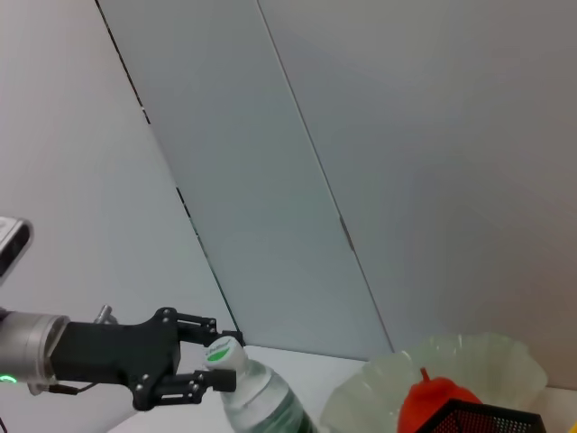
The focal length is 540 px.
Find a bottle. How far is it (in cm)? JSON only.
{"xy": [263, 405], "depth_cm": 46.9}
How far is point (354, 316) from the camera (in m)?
0.750
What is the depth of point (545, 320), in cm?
52.4
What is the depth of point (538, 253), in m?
0.502
